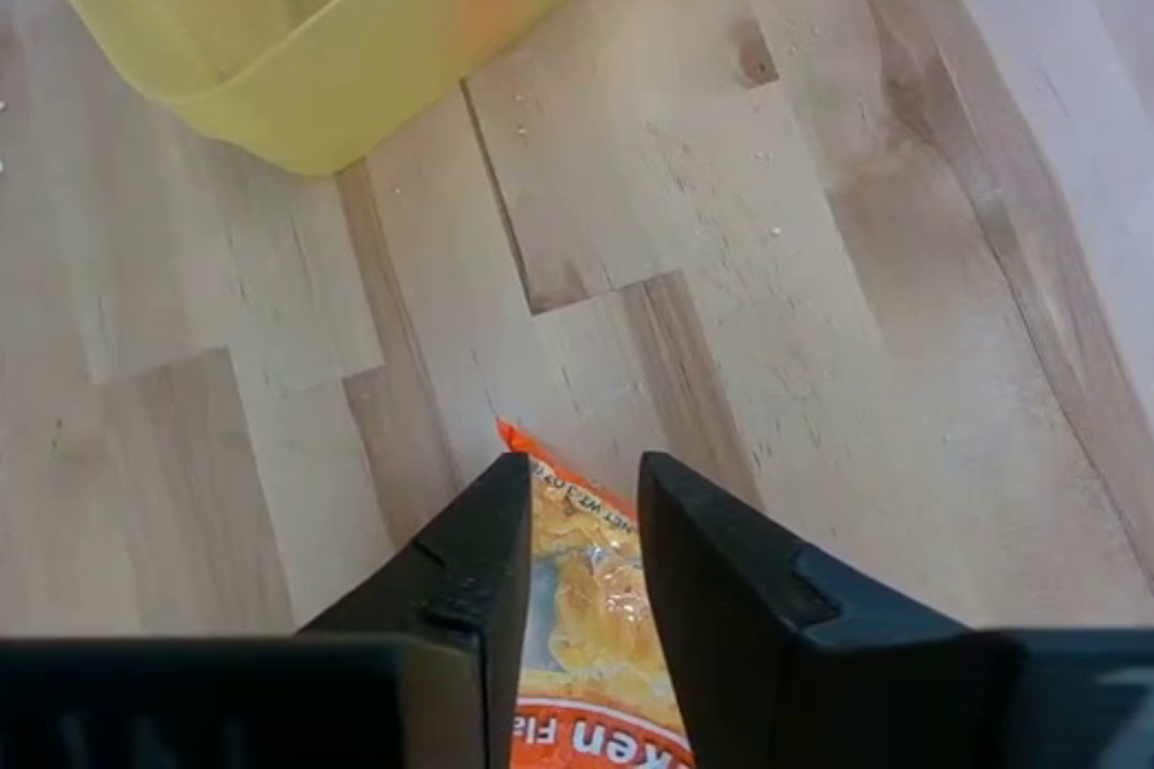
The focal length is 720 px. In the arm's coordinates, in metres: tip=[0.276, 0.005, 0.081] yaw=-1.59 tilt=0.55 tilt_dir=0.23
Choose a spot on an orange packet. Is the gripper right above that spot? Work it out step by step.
Orange packet: at (592, 605)
Spot straight below the gripper: (618, 496)
Offset right in the image ≈ -0.005 m
Offset up in the image ≈ -0.023 m
Image right, in the arm's axes = (cos(yaw), sin(yaw)) = (cos(-1.59), sin(-1.59)) = (-0.019, -1.000)
Image up, in the arm's axes = (-sin(yaw), cos(yaw)) = (1.000, -0.019)
Move = offset right · image right + offset up · image up = -0.005 · (-0.019, -1.000) + (-0.023) · (1.000, -0.019) = (-0.023, 0.005) m
Target = tip + move = (0.276, 0.005) + (-0.023, 0.005) = (0.253, 0.010) m
Length of the move = √((-0.023)² + 0.005²) = 0.024 m
Lined up (within 0.02 m)? 0.024 ≥ 0.02, so no
